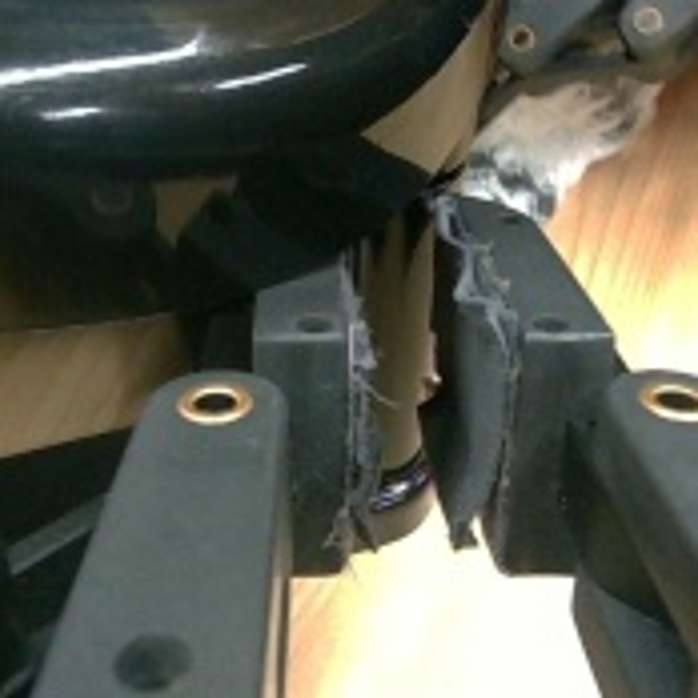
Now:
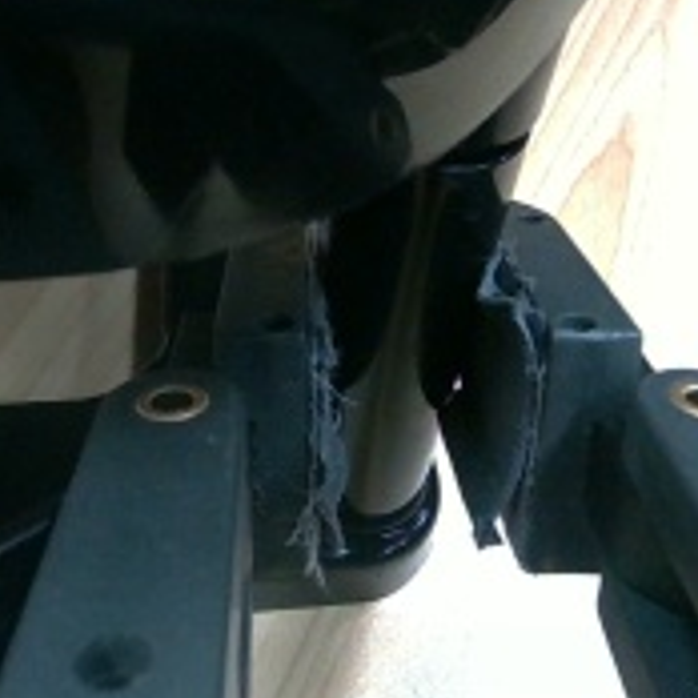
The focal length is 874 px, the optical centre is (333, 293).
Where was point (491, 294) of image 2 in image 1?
on the gripper
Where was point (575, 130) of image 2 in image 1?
hidden
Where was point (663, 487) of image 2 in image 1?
on the gripper
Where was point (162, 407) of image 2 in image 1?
on the gripper
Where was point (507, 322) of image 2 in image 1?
on the gripper
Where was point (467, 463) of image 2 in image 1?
on the gripper
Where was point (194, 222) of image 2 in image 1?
on the gripper
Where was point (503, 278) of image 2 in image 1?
on the gripper
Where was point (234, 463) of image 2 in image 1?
on the gripper
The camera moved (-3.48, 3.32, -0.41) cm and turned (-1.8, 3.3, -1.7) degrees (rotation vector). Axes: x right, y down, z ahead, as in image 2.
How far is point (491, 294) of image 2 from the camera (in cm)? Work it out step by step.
In image 1: it moves with the camera, so can't triangulate
Estimated depth ≈ 8.9 cm
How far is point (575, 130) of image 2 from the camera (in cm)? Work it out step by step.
In image 1: hidden, so can't triangulate
Estimated depth ≈ 19.7 cm
